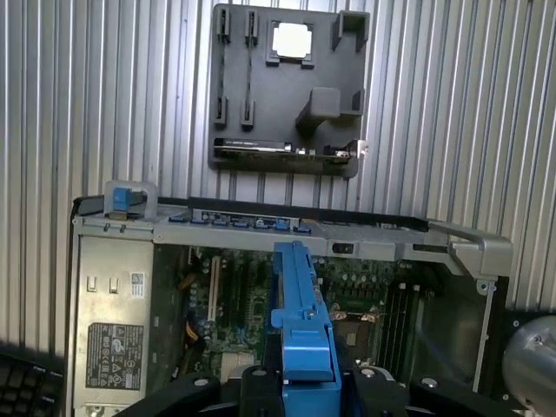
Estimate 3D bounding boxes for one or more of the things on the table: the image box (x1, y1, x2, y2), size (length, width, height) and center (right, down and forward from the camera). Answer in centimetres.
1. black plastic tray: [208, 4, 370, 178]; [21.2, 20.2, 14.2]; [1.7, -15.2, 39.5] cm

